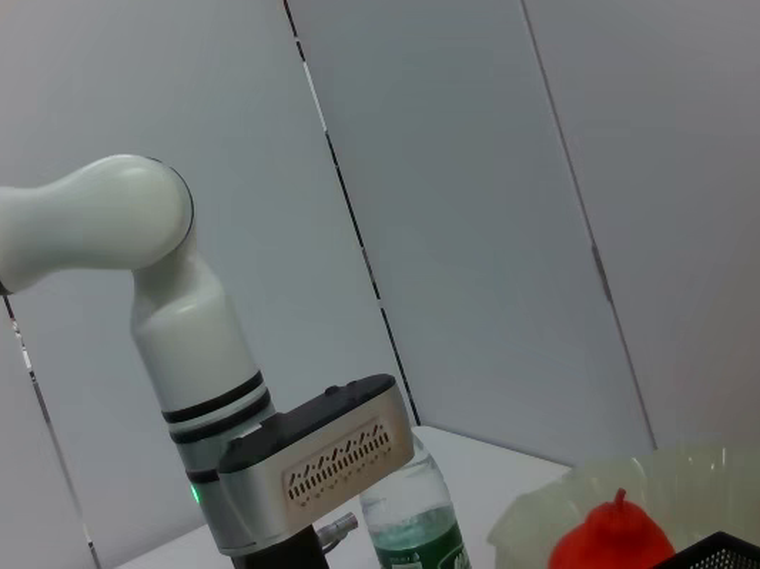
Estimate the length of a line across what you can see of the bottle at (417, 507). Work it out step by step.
Physical span ≈ 6.0 cm
Opposite edges: (365, 522), (450, 498)
Span in the image = √((450 − 365)² + (522 − 498)²) = 88 px
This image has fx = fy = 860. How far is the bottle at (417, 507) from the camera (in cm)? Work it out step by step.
Distance = focal length × physical span / span in the image = 860 × 6.0 / 88 = 58.6 cm
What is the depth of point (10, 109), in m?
0.916
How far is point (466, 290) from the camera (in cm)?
88.0
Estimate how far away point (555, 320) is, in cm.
76.5
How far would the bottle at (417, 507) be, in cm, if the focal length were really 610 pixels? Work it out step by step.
Distance = focal length × physical span / span in the image = 610 × 6.0 / 88 = 41.6 cm
